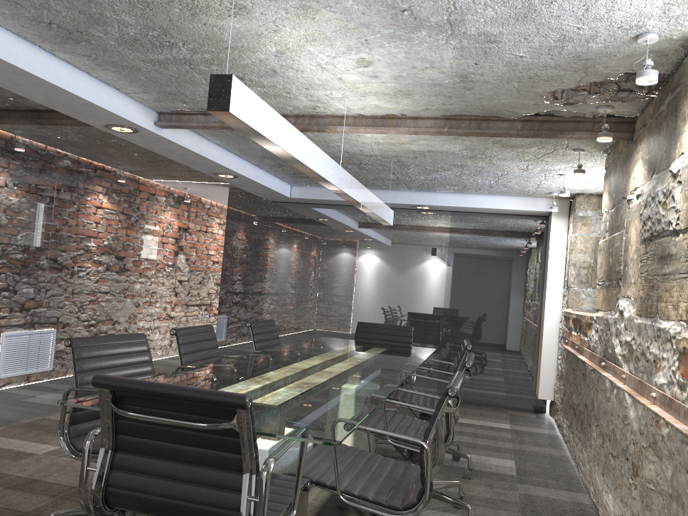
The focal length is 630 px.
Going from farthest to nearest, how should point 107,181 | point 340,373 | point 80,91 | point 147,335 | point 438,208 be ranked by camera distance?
point 438,208, point 147,335, point 107,181, point 80,91, point 340,373

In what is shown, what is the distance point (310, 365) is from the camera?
326 cm

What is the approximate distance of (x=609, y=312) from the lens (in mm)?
3651

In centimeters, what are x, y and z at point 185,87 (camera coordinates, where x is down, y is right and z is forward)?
(-94, -87, 348)

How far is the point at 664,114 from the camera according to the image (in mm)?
2745

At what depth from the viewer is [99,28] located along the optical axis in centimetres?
269

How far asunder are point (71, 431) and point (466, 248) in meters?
4.93

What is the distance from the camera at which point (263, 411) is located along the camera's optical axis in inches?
81.2

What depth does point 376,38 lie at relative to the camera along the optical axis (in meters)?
2.56

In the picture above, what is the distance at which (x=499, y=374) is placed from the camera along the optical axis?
21.5 ft

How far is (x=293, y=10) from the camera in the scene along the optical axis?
2356mm

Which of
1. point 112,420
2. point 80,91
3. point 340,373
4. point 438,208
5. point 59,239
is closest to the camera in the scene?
point 112,420

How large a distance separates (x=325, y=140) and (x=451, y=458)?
240cm

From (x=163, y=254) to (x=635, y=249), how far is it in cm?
431

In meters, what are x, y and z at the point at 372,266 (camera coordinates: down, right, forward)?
(0.10, 0.31, 6.96)

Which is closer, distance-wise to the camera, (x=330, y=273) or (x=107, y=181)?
(x=107, y=181)

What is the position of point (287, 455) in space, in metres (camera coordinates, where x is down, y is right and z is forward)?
(0.77, -0.22, 2.44)

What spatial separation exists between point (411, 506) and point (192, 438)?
0.79m

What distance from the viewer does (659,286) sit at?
8.52ft

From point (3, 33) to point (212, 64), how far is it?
36.1 inches

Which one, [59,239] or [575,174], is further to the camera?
[59,239]

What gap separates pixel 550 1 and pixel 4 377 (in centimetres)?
394

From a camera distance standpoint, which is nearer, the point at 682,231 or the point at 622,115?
the point at 682,231
